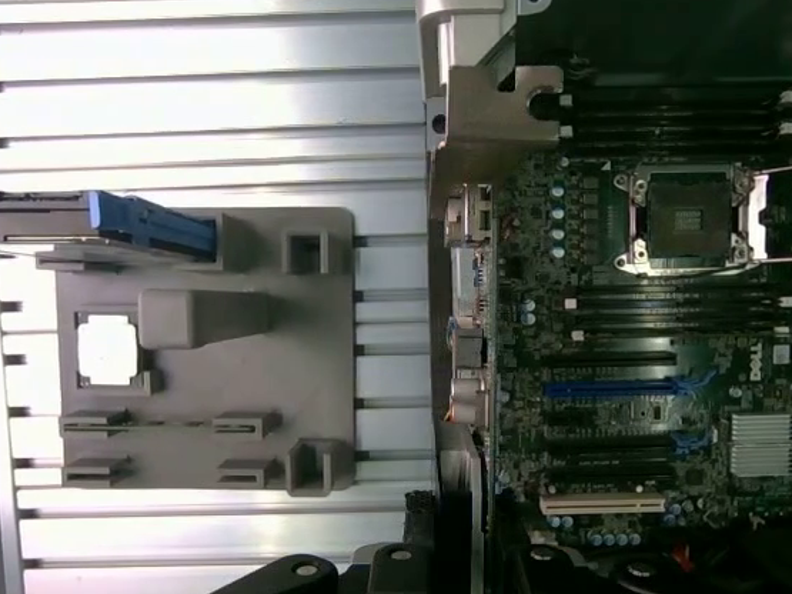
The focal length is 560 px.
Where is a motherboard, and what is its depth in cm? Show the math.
Location: (689, 371)
Endpoints: (686, 98), (688, 525)
Apparent size = sqrt((688 - 686)^2 + (525 - 98)^2) = 427 px
True size: about 29.9 cm
Distance from the camera = focal length * true size / apparent size = 560 * 29.9 / 427 = 39.2 cm
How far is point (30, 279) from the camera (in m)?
0.42
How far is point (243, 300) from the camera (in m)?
0.36
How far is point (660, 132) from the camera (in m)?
0.38
